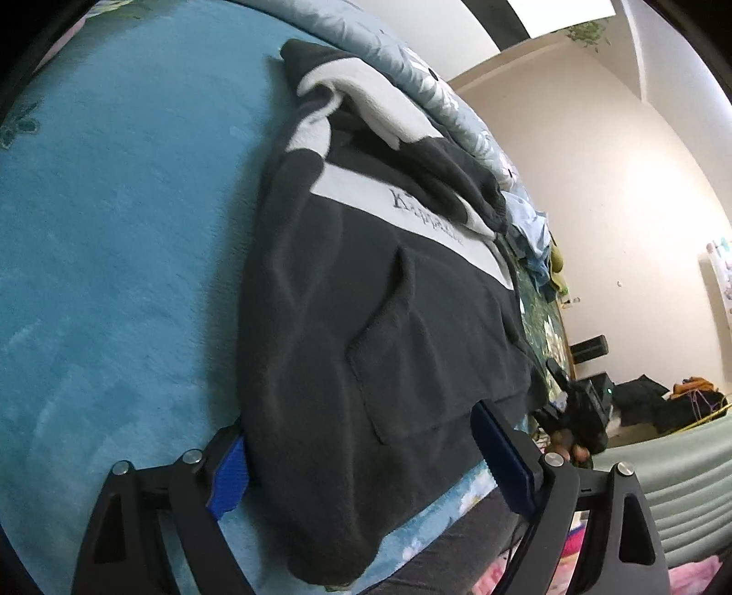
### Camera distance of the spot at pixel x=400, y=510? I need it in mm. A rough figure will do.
The camera is 131 mm from the spot at pixel x=400, y=510.

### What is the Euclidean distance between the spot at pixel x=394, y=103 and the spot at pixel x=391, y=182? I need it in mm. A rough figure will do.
~82 mm

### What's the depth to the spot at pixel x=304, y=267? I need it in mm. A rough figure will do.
Roughly 135 mm.

